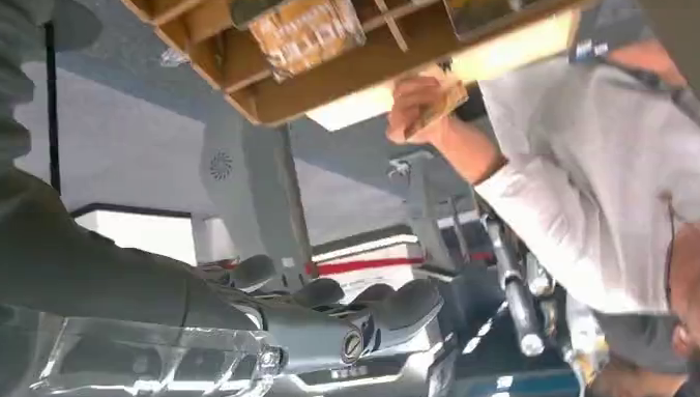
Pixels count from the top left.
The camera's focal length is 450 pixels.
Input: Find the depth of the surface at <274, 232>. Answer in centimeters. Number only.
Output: 134.5
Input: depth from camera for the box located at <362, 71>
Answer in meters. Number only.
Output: 0.264
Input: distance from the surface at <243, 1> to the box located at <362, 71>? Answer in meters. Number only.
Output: 0.084
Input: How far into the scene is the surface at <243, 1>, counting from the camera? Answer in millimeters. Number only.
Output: 205
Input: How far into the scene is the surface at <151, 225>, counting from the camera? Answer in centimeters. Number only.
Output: 283.9
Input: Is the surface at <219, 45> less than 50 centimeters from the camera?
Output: yes
